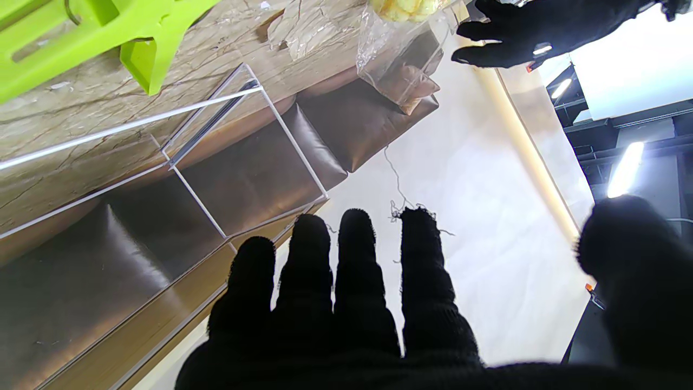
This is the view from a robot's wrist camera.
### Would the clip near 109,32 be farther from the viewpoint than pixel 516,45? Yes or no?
no

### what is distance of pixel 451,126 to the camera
0.917 metres

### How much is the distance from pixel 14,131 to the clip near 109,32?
0.156 metres

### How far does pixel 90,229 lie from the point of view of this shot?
0.458 metres

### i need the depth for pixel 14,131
0.201 metres

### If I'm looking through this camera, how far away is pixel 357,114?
0.769 metres

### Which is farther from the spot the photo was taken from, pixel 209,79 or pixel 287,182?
pixel 287,182

